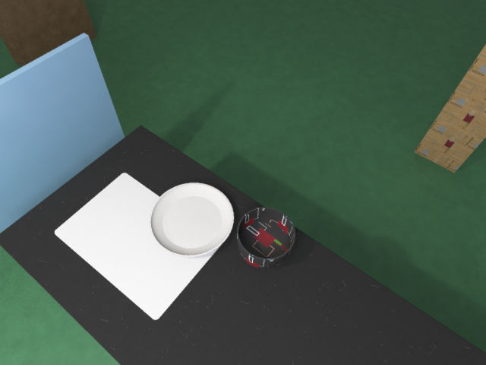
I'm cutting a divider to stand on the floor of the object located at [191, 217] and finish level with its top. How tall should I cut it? roughly 0.019 m
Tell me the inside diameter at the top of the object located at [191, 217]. roughly 0.211 m
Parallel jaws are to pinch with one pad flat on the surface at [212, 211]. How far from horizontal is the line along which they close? roughly 90°
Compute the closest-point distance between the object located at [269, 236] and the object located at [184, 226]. roughly 0.020 m
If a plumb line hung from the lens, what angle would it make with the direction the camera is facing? roughly 35°
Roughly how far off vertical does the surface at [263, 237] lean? roughly 90°
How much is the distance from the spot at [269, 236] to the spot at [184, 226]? roughly 0.225 m
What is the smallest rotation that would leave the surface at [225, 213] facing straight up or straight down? roughly 28°
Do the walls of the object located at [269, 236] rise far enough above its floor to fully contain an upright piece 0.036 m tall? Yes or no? yes
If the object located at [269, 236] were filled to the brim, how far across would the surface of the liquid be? roughly 0.135 m
